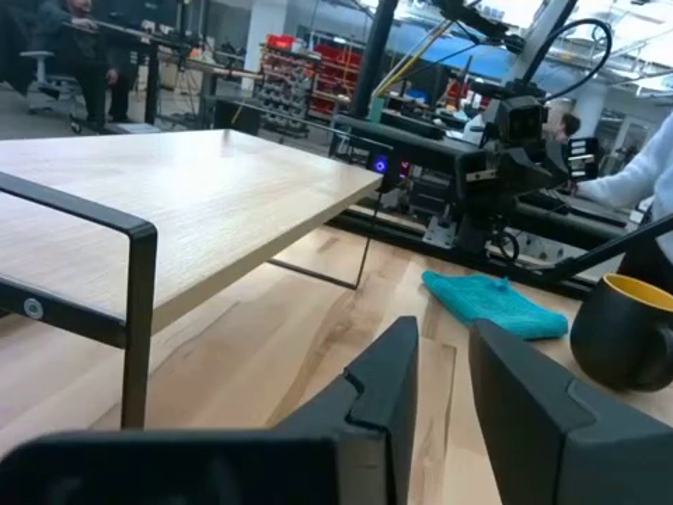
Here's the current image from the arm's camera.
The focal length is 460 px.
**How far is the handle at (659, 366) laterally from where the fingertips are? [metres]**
right: 0.251 metres

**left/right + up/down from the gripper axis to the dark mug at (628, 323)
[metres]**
right: 0.225 metres, down: 0.171 metres

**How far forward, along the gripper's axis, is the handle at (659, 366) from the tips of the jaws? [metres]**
0.301 metres

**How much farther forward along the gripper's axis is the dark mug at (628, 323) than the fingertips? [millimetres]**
326 millimetres

